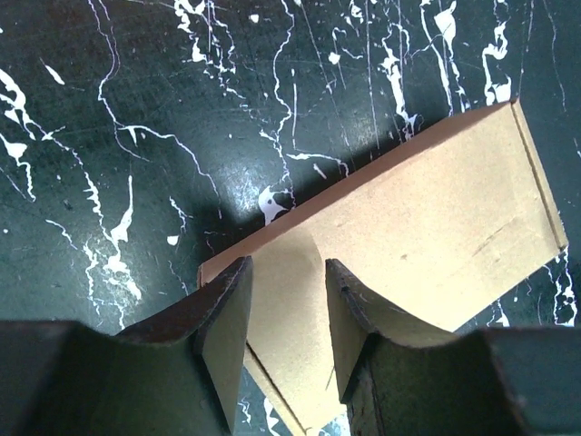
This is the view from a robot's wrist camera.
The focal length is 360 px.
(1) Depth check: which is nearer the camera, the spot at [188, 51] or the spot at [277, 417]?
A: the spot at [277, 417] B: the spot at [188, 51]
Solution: B: the spot at [188, 51]
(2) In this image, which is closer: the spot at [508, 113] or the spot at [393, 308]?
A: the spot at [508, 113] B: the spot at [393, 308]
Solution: B: the spot at [393, 308]
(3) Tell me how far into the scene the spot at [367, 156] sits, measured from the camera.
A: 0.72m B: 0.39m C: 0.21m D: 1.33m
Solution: C: 0.21m
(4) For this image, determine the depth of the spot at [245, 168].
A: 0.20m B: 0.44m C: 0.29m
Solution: A: 0.20m
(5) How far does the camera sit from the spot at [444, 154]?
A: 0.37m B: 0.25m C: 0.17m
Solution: C: 0.17m
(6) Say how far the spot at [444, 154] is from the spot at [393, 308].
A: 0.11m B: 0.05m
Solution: A: 0.11m
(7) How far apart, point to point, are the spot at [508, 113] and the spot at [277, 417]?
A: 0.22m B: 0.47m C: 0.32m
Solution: A: 0.22m
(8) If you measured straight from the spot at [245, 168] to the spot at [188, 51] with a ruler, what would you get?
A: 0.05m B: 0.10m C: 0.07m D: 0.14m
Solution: C: 0.07m
